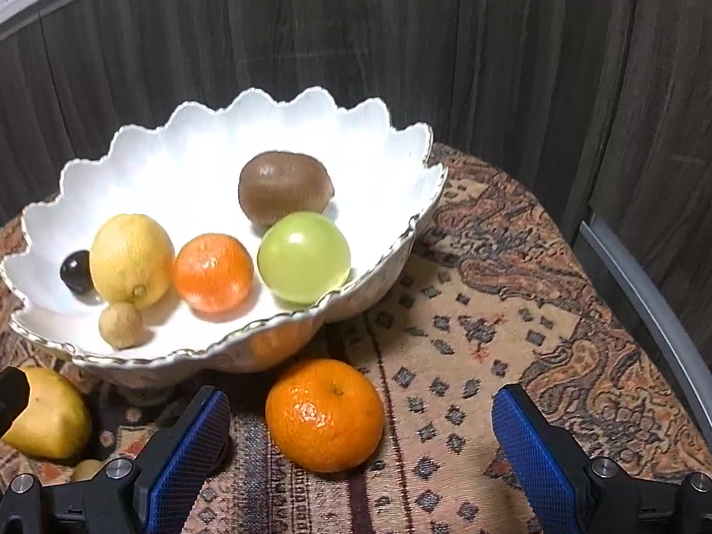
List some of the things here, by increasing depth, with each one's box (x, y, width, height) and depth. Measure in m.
1. yellow lemon: [90, 214, 85, 95]; 0.176 m
2. green ball: [257, 212, 94, 94]; 0.182 m
3. dark purple grape: [59, 250, 34, 46]; 0.186 m
4. brown kiwi: [238, 151, 97, 77]; 0.227 m
5. white scalloped bowl: [0, 88, 447, 301]; 0.302 m

